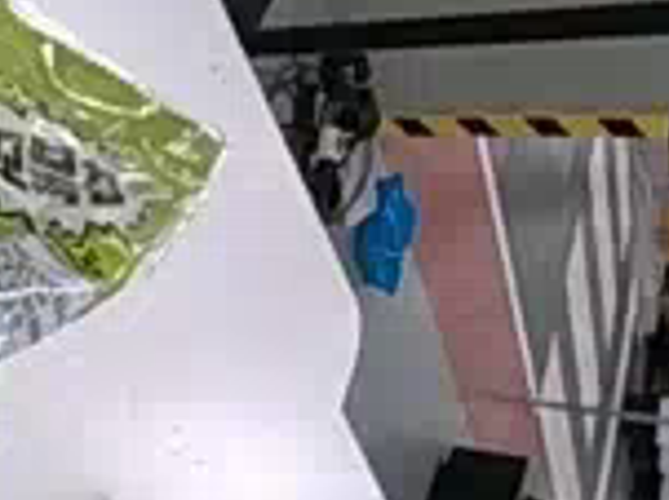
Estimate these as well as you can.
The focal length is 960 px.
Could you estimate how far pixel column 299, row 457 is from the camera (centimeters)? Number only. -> 71.6
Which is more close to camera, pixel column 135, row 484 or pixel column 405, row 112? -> pixel column 135, row 484
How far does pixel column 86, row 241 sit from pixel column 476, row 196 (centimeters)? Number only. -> 408.5
